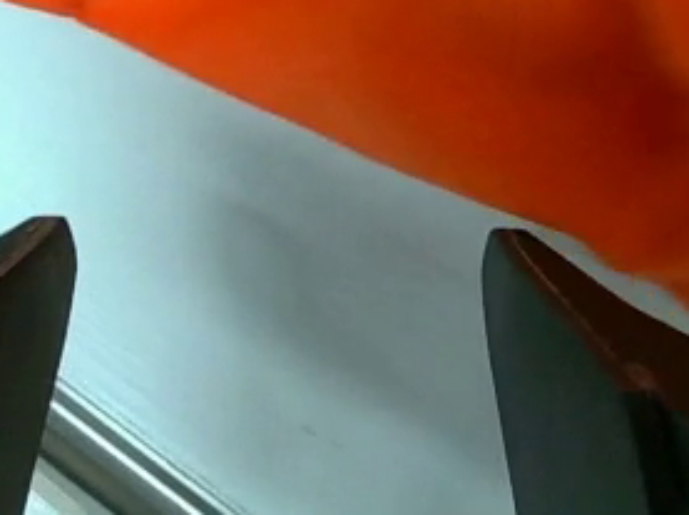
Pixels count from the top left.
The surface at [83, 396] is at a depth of 0.247 m.
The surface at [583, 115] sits 0.161 m from the camera.
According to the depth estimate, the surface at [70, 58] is 0.200 m from the camera.
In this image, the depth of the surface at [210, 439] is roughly 0.235 m.
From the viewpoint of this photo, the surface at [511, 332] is 0.133 m away.
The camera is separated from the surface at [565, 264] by 0.127 m.
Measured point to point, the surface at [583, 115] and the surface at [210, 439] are 0.122 m apart.
